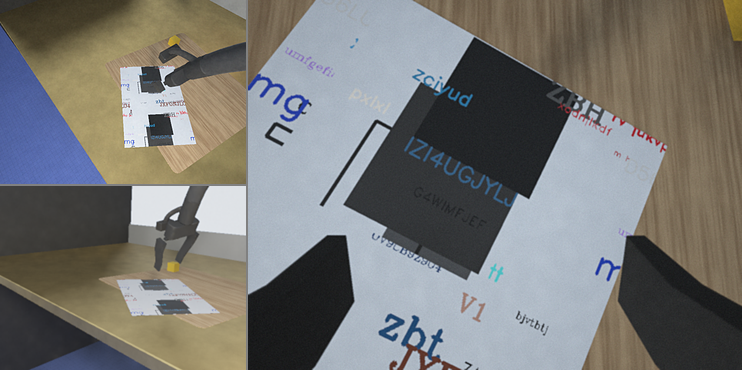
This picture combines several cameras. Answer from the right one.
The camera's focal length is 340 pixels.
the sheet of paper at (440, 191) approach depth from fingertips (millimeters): 79
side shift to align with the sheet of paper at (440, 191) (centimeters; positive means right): -2.4
